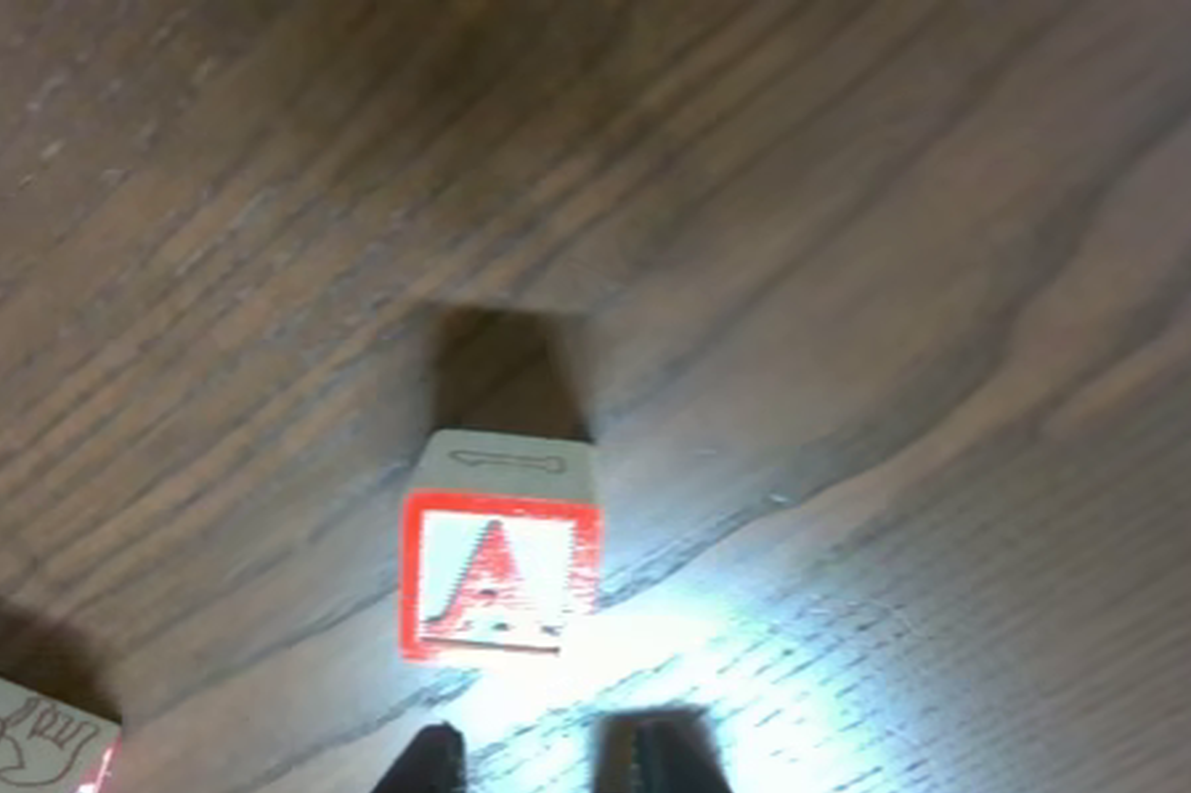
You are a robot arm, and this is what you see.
> Taking depth into account, what's the distance between the cow drawing near (19, 746) and the cube near (502, 507)?
11.0 cm.
> Judging by the image, how wide do you think the cube near (502, 507) is?
2.9 cm.
